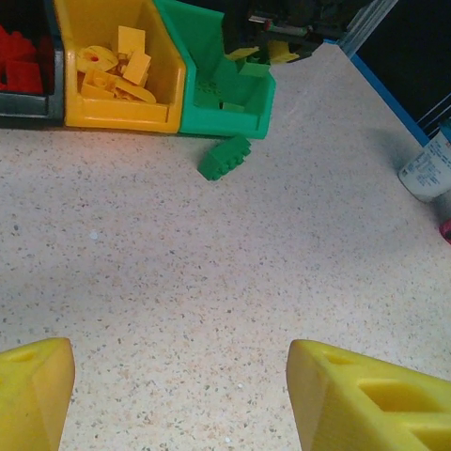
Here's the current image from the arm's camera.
How should I move, left or right, to get my gripper in line with the green lego at column 225, row 157? Answer in a sentence. -> The lateral correction needed for the green lego at column 225, row 157 is to the right.
In this wrist-cam shot, is the yellow bin at column 90, row 23 on the left or the right side of the fingers? Answer in a sentence. -> With the gripper as reference, the yellow bin at column 90, row 23 sits to the left.
Determine whether the green bin at column 225, row 102 is within 100 cm of the end-effector fingertips. -> Yes
What's the approach-axis offset to the yellow bin at column 90, row 23 from the fingertips? Answer in a sentence. -> The gripper's remaining advance to be level with the yellow bin at column 90, row 23 is 42.3 cm.
distance from camera to the green lego at column 225, row 157? Answer in a sentence. -> The range from the camera to the green lego at column 225, row 157 is 39.6 cm.
Up or down from the gripper's aim in the wrist cam: how far to the yellow bin at column 90, row 23? Answer in a sentence. -> In the wrist view, the vertical jog that puts the tool tip in line with the yellow bin at column 90, row 23 is 9.1 cm up.
